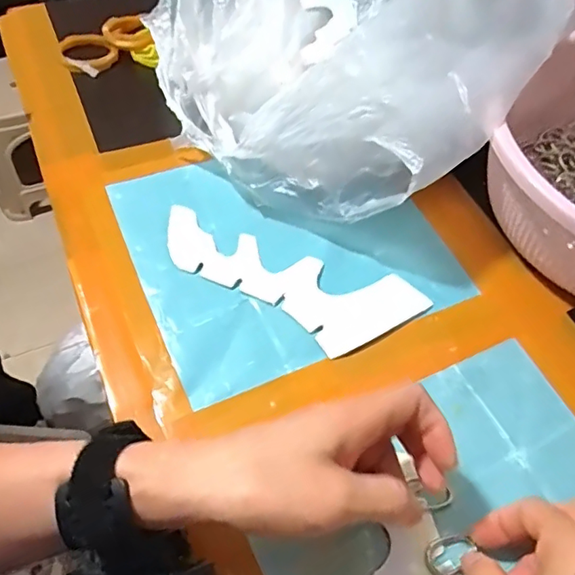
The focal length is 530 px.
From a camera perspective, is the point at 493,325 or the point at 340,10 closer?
the point at 493,325

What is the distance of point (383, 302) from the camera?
40.5cm

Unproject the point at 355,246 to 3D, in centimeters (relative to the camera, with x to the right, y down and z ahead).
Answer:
(5.7, -3.4, 44.5)

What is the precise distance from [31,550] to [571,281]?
0.419 m

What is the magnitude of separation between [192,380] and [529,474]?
9.04 inches

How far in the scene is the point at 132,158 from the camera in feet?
1.597

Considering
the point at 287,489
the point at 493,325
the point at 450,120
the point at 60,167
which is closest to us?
the point at 287,489

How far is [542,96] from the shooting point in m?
0.530

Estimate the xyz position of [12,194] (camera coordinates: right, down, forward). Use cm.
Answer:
(-69.1, -23.4, 133.9)

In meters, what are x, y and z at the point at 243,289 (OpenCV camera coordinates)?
(-0.034, 0.001, 0.413)

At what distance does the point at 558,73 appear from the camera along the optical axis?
53.8cm

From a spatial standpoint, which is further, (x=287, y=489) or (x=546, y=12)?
(x=546, y=12)

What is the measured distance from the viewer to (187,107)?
19.03 inches

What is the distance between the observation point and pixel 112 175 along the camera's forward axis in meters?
0.471

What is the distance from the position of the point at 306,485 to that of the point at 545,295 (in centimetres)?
30.2

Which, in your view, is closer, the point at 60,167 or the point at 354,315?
the point at 354,315

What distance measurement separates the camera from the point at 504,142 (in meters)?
0.393

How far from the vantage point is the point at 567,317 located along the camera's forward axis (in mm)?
429

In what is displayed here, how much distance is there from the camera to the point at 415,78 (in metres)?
0.366

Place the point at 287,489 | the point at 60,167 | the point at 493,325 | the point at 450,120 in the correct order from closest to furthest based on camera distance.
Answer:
the point at 287,489 < the point at 450,120 < the point at 493,325 < the point at 60,167

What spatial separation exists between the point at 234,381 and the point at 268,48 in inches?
10.92

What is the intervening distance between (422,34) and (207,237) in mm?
219

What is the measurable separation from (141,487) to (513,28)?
0.439 m
